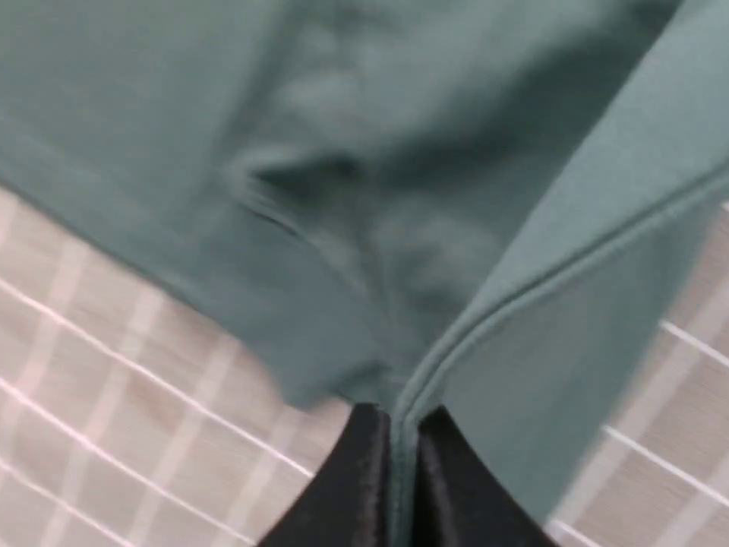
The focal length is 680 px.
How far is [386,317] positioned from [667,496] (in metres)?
0.135

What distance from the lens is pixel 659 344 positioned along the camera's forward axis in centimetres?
26.1

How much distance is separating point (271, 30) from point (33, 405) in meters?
0.210

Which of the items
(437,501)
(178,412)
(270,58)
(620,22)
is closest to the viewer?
(437,501)

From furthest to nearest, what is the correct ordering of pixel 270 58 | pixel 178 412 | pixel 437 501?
pixel 178 412
pixel 270 58
pixel 437 501

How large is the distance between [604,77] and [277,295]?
149mm

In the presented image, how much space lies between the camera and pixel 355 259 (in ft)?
0.893

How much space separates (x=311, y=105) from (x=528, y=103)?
8.0cm

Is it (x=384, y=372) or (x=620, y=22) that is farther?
(x=384, y=372)

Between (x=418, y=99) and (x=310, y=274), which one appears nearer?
(x=418, y=99)

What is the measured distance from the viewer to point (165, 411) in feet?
1.035

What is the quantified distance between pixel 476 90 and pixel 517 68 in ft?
0.051

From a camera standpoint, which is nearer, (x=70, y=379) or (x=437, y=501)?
(x=437, y=501)

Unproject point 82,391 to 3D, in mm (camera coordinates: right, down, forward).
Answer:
(-131, 55, 323)

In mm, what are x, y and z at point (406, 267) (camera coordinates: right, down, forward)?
(16, -3, 266)

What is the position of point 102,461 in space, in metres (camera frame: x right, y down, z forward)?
(-0.125, 0.090, 0.331)

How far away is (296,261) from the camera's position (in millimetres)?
279

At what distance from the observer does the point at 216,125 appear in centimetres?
26.9

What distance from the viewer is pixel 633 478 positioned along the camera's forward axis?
276 millimetres

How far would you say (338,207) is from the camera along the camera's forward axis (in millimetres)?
268

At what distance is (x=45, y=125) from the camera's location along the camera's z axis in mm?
288

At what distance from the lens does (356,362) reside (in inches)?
11.06

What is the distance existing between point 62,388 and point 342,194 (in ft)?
0.551
